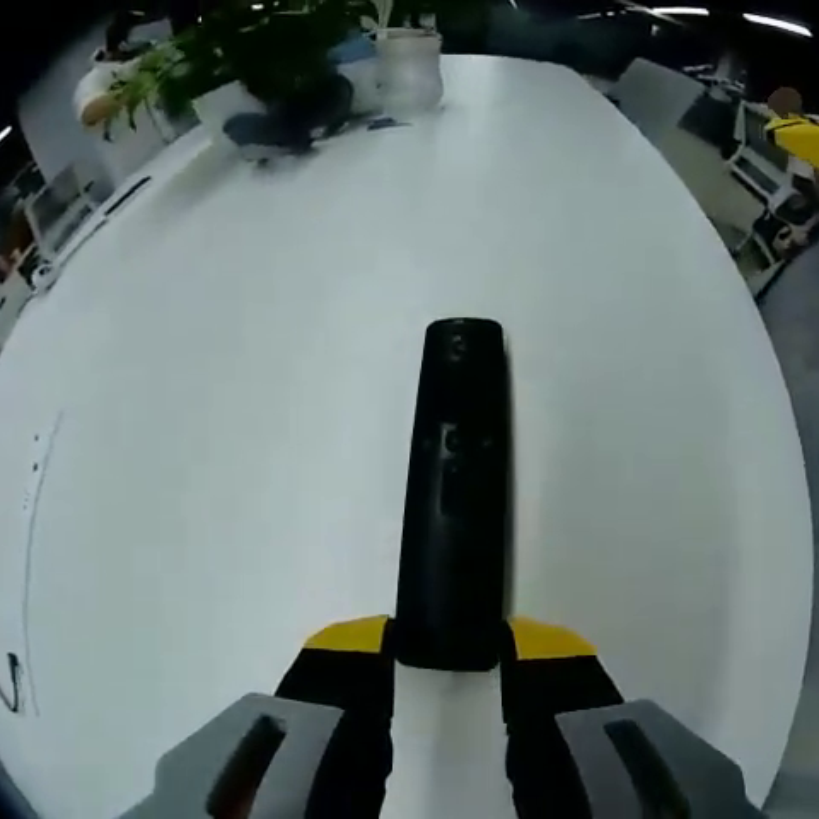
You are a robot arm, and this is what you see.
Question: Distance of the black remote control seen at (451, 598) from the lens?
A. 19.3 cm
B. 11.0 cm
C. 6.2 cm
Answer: B

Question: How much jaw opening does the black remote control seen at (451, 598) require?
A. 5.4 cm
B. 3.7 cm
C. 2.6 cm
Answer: B

